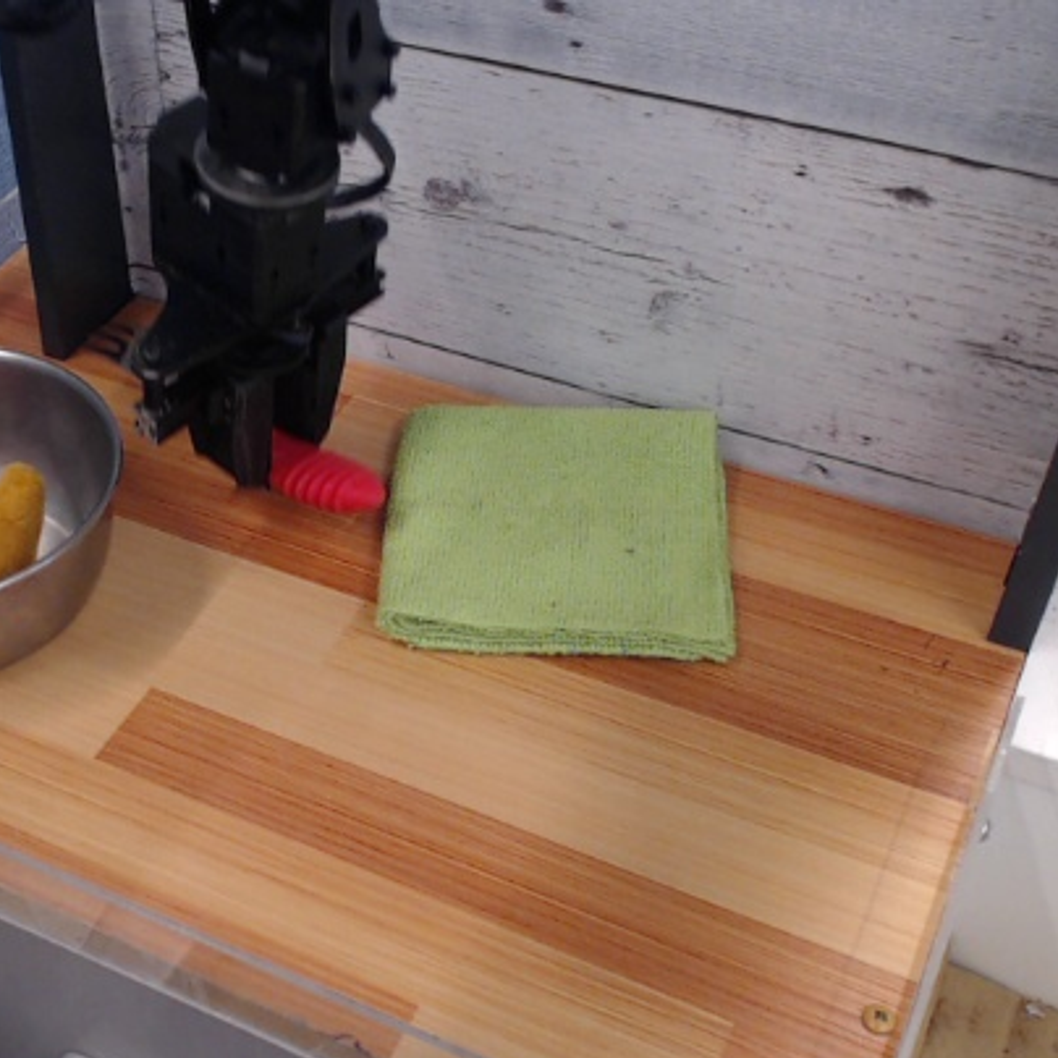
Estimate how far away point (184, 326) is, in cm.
45.7
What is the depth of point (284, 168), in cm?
42.4
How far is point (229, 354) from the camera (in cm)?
46.8
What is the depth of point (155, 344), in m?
0.451
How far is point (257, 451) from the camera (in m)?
0.497
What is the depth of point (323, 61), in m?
0.409
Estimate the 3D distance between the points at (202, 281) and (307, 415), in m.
0.066
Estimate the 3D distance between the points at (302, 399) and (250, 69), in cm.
12.7
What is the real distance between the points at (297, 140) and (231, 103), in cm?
2.0
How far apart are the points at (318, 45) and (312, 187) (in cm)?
3.6
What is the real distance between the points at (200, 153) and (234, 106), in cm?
2.2
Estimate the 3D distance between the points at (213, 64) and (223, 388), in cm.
9.4
